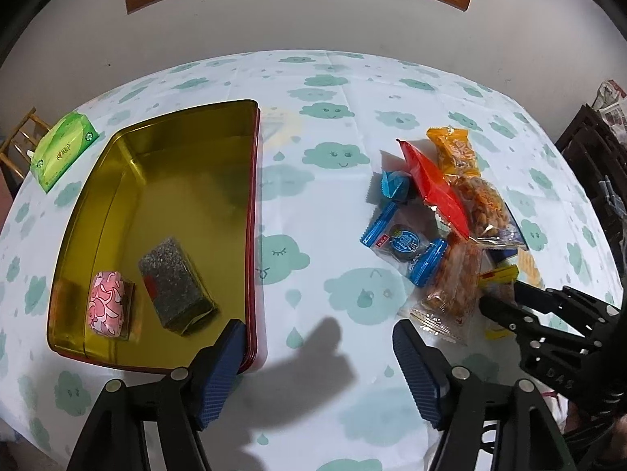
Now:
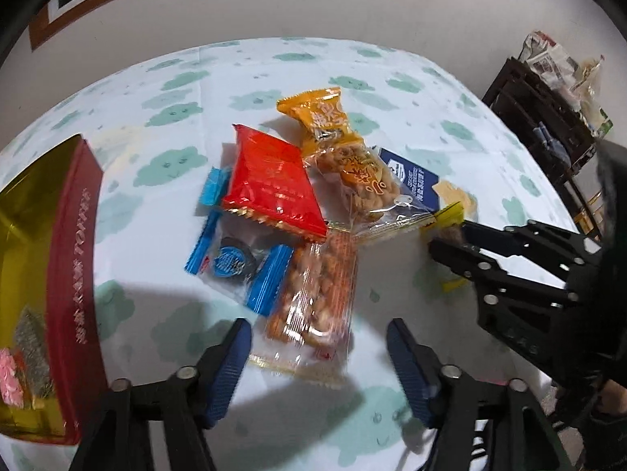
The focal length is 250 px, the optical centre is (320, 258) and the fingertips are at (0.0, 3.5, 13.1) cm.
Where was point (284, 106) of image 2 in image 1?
[432, 133]
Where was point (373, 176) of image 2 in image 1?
[496, 205]
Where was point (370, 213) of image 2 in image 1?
[490, 228]
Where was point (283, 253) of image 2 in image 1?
[441, 245]
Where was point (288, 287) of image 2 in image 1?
[442, 269]
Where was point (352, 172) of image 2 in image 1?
[484, 196]
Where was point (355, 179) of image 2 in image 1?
[485, 202]
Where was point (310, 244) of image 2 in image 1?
[457, 242]
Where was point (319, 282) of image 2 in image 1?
[460, 270]
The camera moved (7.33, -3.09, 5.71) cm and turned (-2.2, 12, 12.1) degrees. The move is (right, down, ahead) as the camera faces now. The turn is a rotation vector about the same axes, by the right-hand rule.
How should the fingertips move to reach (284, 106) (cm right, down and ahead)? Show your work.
Match in image 1: (432, 133)
Lens distortion: too large to triangulate
Depth by eye ≈ 18.7 cm
Right of the camera ≈ -3.2 cm
Down from the camera ≈ -13.2 cm
From the fingertips = (right, down, depth) - fingertips = (-3.2, -13.2, 18.7) - (0.0, 3.5, 13.1) = (-3.2, -16.7, 5.6) cm
If I closed now, would that point be between the fingertips? no
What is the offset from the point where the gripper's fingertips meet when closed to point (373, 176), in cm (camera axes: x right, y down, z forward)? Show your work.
Match in image 1: (496, 205)
Lens distortion: too large to triangulate
Depth by eye ≈ 15.7 cm
Right of the camera ≈ 3.5 cm
Down from the camera ≈ -5.4 cm
From the fingertips = (right, down, depth) - fingertips = (3.5, -5.4, 15.7) - (0.0, 3.5, 13.1) = (3.5, -8.9, 2.6) cm
If I closed now, would that point be between the fingertips? no
